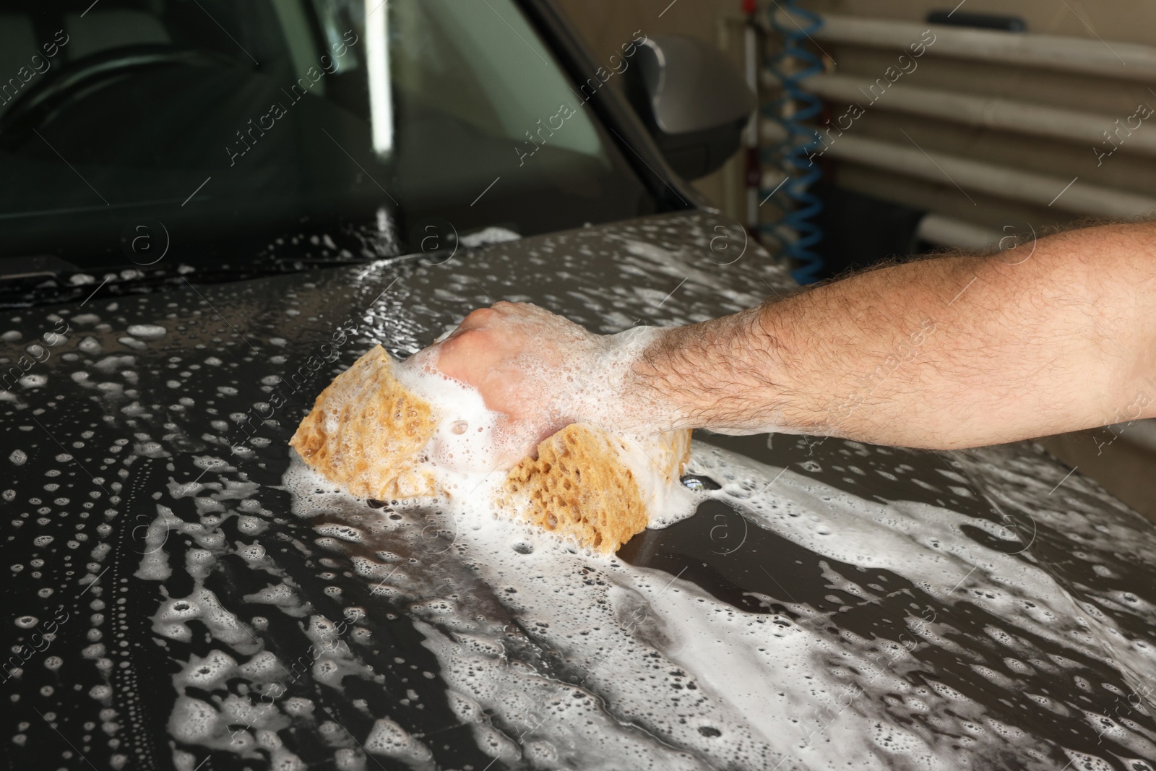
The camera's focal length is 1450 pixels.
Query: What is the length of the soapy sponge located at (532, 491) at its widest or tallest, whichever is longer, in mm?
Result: 223
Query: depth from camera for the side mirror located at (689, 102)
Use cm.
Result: 129.3
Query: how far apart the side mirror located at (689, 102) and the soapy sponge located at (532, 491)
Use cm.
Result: 53.5
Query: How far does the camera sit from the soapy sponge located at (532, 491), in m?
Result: 0.879
